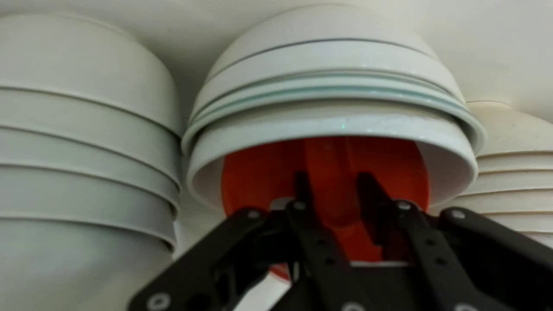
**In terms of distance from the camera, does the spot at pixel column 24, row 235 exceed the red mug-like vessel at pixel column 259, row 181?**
No.

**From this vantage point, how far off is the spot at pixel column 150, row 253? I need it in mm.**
I'd say 166 millimetres.

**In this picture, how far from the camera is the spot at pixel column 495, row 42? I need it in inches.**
Approximately 8.6 inches.

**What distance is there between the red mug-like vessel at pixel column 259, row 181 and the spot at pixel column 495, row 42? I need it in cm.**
Around 19.0 centimetres, point to point.

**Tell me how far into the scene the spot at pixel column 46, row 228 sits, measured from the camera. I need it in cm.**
Maybe 13.0 centimetres.

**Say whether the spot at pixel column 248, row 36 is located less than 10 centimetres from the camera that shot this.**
No.

